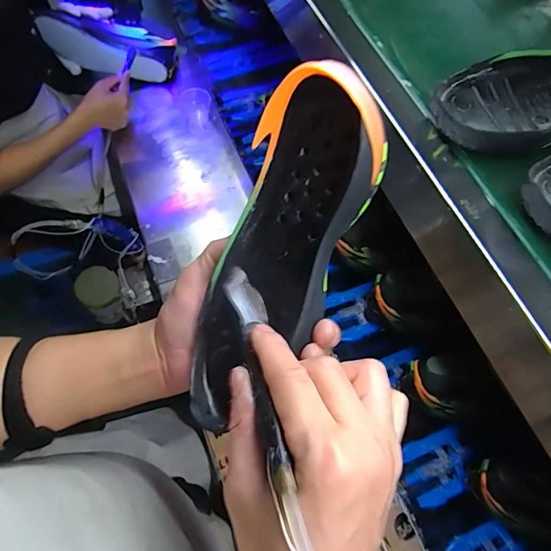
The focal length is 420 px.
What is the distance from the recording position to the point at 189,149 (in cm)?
91.5

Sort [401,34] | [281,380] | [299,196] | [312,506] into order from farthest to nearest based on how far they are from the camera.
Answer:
1. [401,34]
2. [299,196]
3. [281,380]
4. [312,506]

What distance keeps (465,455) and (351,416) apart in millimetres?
613

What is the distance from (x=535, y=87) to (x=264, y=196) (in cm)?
33.5

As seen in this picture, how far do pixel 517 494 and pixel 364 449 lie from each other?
533 millimetres

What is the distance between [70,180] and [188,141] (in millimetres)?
315

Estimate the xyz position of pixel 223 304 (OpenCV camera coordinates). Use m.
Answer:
(-0.040, 0.022, 0.324)

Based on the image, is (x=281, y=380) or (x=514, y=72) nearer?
(x=281, y=380)

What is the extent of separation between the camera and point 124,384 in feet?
1.109

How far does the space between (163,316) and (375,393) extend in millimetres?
184

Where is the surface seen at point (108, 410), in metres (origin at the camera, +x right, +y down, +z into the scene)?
(-0.138, 0.112, 0.351)

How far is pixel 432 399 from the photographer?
66.0 cm

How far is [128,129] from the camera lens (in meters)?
0.960

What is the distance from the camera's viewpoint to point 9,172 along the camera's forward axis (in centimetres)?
80.1

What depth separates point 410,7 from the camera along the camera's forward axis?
0.518 meters

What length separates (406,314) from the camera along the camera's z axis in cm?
71.9

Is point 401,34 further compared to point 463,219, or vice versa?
point 401,34

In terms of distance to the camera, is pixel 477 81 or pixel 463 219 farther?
pixel 477 81

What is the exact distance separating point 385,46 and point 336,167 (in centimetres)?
30.5

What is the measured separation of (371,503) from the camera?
192mm

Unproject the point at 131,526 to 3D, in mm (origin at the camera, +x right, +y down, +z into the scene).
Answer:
(-98, 171, 288)

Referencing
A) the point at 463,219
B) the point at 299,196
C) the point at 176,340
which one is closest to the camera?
the point at 299,196

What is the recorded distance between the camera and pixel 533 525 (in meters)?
0.611
